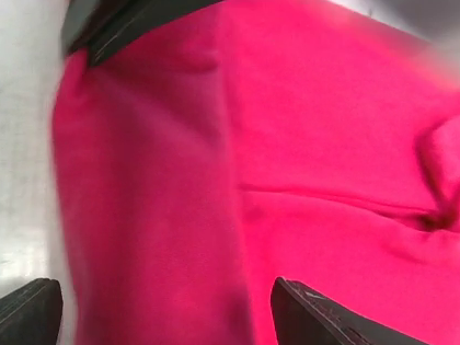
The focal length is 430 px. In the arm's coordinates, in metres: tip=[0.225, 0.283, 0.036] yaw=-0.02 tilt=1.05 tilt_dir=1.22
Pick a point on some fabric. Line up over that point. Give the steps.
Fabric: pixel (271, 138)
Spot straight below the gripper: (155, 284)
Offset right in the picture ≈ 0.078 m
Offset up in the picture ≈ 0.072 m
Picture right, in the arm's axes = (cos(yaw), sin(yaw)) = (cos(-0.02), sin(-0.02)) = (1.000, -0.020)
Picture up, in the arm's axes = (-sin(yaw), cos(yaw)) = (0.020, 1.000)
Move = offset right × picture right + offset up × picture up = 0.078 × (1.000, -0.020) + 0.072 × (0.020, 1.000) = (0.079, 0.070) m
Target = tip + move = (0.225, 0.283) + (0.079, 0.070) = (0.304, 0.353) m
Length of the move = √(0.079² + 0.070²) = 0.106 m
Lined up before moving (within 0.02 m)? 0.106 ≥ 0.02, so no
